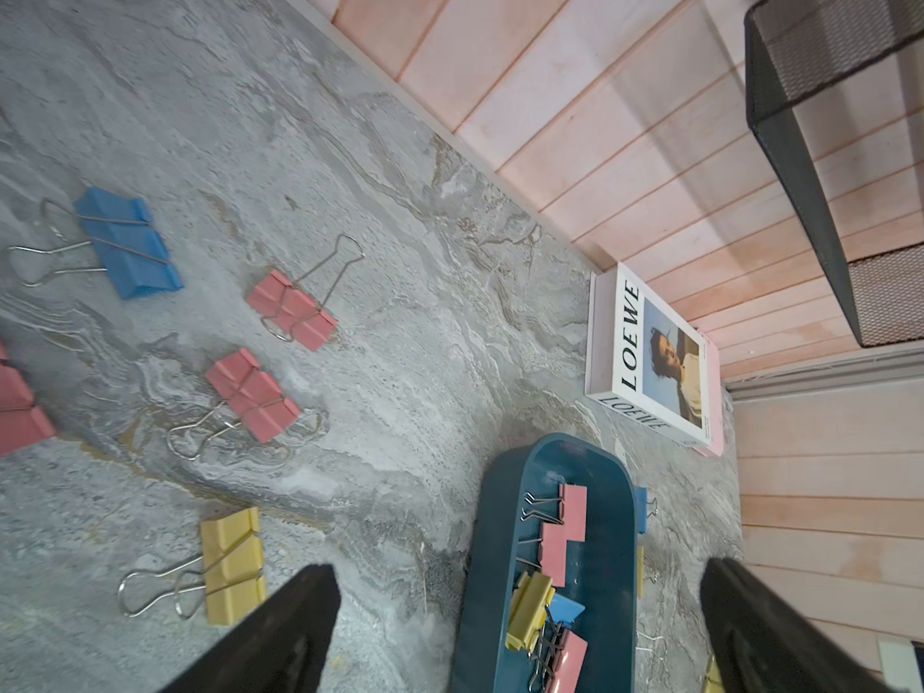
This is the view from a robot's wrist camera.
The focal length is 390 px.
Is the blue binder clip seen at (115, 220) sitting left or right of the pink binder clip seen at (295, 319) in the photo?

Left.

Is the end effector offset to the left relative to the yellow clip seen at (535, 593)?

Yes.

For the yellow clip seen at (535, 593) to reach the blue binder clip seen at (115, 220), which vertical direction in the image does it need to move?

Up.

